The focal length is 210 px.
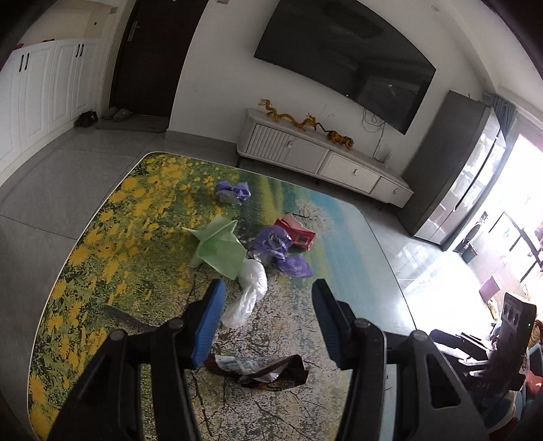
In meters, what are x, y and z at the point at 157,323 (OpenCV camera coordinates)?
(-0.117, 0.100, 0.181)

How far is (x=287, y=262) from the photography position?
28.4 centimetres

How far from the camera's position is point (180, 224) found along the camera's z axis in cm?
29.4

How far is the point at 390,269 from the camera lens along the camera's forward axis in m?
0.406

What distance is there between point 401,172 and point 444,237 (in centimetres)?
106.9

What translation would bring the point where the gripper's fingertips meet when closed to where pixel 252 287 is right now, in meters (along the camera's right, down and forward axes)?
(-0.018, 0.032, 0.098)

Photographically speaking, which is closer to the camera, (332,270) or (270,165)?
(332,270)

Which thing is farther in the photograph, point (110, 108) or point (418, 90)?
point (110, 108)

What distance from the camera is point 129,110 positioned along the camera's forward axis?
1650 mm

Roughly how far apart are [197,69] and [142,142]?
707mm

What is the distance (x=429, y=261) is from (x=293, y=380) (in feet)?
7.272

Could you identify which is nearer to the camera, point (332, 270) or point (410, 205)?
point (332, 270)

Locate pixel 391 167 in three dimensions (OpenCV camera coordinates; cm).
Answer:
(135.8, -67.7, 194.9)

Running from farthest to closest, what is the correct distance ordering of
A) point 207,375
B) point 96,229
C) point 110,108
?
1. point 110,108
2. point 96,229
3. point 207,375

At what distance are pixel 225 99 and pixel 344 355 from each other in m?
1.655

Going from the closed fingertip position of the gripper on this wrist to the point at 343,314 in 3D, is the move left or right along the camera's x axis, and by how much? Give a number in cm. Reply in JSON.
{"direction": "right", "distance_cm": 3.4}

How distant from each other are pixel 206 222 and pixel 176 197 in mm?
77

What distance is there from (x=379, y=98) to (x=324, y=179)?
0.920 meters

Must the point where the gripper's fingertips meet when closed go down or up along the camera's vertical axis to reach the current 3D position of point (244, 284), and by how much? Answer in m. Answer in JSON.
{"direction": "down", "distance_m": 0.030}

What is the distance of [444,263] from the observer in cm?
181.8

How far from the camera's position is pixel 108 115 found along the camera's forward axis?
1.430m

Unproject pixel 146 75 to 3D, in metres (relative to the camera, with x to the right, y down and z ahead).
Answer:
(-1.269, -1.585, 1.431)

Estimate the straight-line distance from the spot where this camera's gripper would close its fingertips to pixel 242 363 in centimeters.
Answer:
9.7

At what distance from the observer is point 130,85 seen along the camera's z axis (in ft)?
4.791

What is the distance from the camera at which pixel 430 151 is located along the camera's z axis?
1.641 m

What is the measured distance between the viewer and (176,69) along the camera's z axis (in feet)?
4.800

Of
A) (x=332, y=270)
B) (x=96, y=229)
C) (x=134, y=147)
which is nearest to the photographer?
(x=96, y=229)
